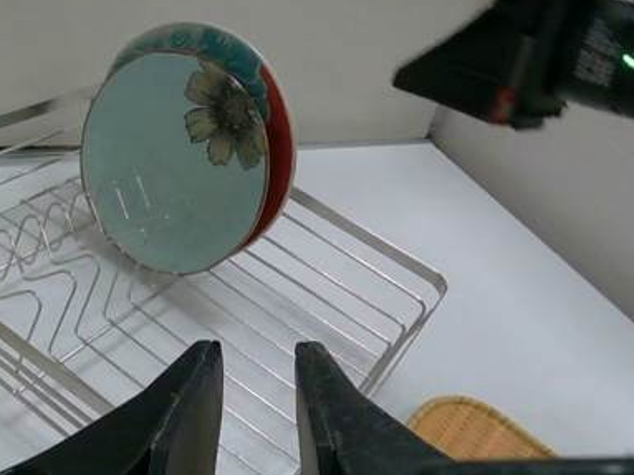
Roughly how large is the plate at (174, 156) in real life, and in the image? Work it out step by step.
Physical size ≈ 19.4 cm
Edge pixels: (175, 52), (175, 272)
Apparent size = 272 - 52 = 220 px
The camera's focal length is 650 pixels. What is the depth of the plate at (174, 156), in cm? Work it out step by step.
Depth = focal length * physical size / apparent size = 650 * 19.4 / 220 = 57.3 cm
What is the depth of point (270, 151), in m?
0.54
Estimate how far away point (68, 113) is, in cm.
74.2
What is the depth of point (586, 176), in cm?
90.0
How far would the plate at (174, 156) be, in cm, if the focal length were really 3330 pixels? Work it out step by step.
Depth = focal length * physical size / apparent size = 3330 * 19.4 / 220 = 293.6 cm
